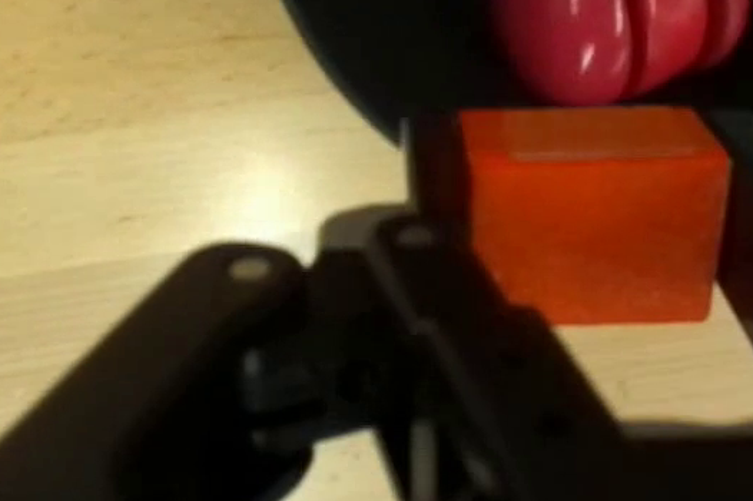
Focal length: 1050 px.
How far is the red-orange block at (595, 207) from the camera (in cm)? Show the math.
Real size ≈ 3.2 cm
Edge pixels: (594, 109), (598, 322)
Apparent size = √((598 − 594)² + (322 − 109)²) = 213 px
Distance = focal length × real size ÷ apparent size = 1050 × 3.2 ÷ 213 = 15.8 cm
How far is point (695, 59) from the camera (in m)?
0.240
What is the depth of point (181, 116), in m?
0.287
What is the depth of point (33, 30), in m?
0.273
